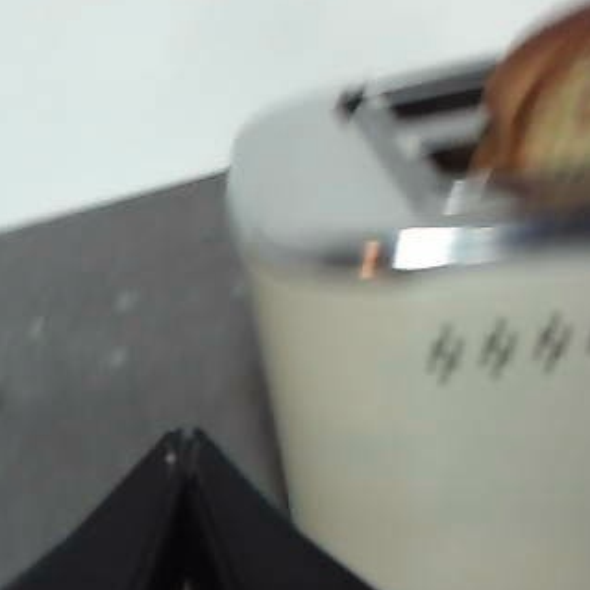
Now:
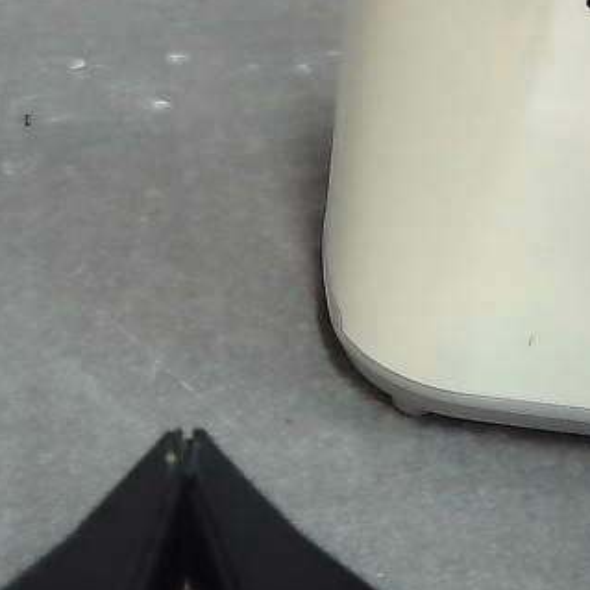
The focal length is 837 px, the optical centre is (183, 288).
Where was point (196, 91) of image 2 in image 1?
[148, 335]
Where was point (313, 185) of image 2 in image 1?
[269, 419]
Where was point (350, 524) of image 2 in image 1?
out of view
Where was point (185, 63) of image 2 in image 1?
[134, 307]
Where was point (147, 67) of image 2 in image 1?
[99, 318]
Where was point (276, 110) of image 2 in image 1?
[222, 342]
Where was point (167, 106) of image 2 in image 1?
[125, 359]
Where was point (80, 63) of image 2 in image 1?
[38, 327]
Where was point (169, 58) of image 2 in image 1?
[118, 304]
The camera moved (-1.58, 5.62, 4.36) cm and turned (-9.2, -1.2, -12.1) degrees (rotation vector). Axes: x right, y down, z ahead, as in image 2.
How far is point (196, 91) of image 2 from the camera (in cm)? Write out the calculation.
Match in image 1: (148, 335)
Lens distortion: small
With the camera's turn undone = (148, 335) rotated by (9.2, 1.2, 12.1) degrees = (170, 195)
Shift in y = 195 − 91 = 104 px
Pixels from centre = 195 − 288 = -93 px
Depth = (focal length × move down − pixels from centre × move ahead) / shift = (837 × 5.62 − (-93) × 4.36) / 104 = (4703.94 − (-405.48)) / 104 = 5109.42 / 104 = 49.1 cm
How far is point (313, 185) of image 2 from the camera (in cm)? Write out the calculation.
Match in image 1: (269, 419)
Lens distortion: small
With the camera's turn undone = (269, 419) rotated by (9.2, 1.2, 12.1) degrees = (270, 301)
Shift in y = 301 − 185 = 116 px
Pixels from centre = 301 − 288 = 13 px
Depth = (focal length × move down − pixels from centre × move ahead) / shift = (837 × 5.62 − 13 × 4.36) / 116 = (4703.94 − 56.68) / 116 = 4647.26 / 116 = 40.1 cm
